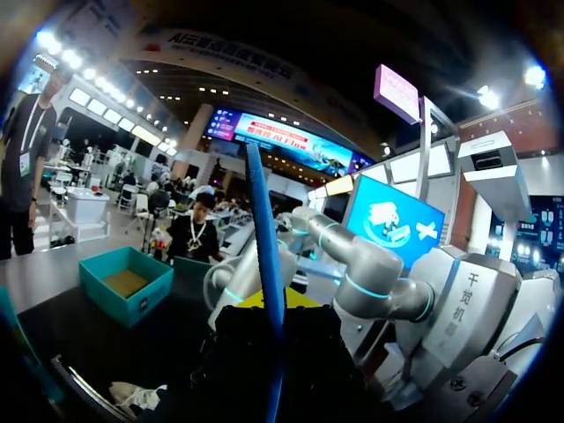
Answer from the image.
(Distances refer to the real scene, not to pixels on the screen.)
the spot at pixel (210,94) to the spot at pixel (185,171) straight line: 3.02 m
which farther the spot at pixel (129,171) or the spot at pixel (185,171): the spot at pixel (185,171)
the spot at pixel (391,241) to the spot at pixel (242,119) dist: 6.62 m
point-to-point distance the spot at pixel (189,166)–the spot at pixel (129,171): 2.40 m
greater camera distance (the spot at pixel (391,241), the spot at pixel (210,94)): the spot at pixel (210,94)
